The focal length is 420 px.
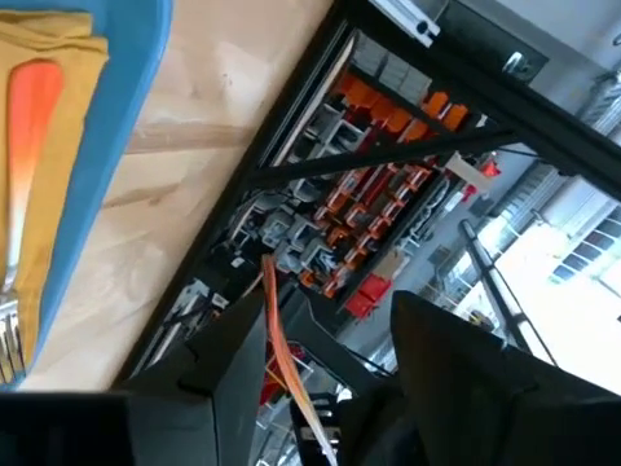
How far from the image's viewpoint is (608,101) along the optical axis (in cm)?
392.5

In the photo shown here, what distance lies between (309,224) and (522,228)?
2815mm

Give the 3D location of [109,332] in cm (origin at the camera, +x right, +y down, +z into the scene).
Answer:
(-22.9, 11.2, 46.0)

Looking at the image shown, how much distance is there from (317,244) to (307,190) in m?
0.270

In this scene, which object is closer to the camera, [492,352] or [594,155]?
[492,352]

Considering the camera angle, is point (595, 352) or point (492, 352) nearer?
point (492, 352)

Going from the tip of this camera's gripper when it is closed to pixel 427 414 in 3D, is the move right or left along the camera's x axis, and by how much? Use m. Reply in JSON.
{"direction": "right", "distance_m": 0.019}

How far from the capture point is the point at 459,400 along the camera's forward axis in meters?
0.072

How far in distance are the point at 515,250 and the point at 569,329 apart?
3.285 ft

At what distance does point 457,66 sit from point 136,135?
313 mm

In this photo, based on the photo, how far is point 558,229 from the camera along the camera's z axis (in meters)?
3.755

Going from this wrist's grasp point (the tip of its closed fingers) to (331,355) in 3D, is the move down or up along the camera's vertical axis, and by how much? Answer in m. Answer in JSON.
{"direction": "down", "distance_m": 0.148}

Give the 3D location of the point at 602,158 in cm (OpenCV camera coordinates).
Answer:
(27.5, -7.0, 40.9)

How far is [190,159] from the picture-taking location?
1.209 feet

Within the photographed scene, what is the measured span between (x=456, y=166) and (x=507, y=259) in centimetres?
199.2

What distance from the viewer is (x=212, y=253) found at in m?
0.548

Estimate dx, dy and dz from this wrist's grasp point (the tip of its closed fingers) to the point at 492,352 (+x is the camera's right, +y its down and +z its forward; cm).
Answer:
(2.6, 0.1, -3.8)

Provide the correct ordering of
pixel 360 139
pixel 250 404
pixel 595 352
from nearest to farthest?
pixel 250 404, pixel 360 139, pixel 595 352

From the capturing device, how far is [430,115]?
7.404 ft

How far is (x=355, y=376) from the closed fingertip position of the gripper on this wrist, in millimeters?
514

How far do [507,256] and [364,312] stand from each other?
91.71 inches

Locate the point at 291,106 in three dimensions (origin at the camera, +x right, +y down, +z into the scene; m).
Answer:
(-0.022, -0.140, 0.465)

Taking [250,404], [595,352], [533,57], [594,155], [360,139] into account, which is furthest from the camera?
[533,57]

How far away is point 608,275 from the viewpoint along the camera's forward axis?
3260 millimetres

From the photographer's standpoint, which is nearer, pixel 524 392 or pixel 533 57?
pixel 524 392

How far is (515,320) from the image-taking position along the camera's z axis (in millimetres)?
3062

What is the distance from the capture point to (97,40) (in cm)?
18.0
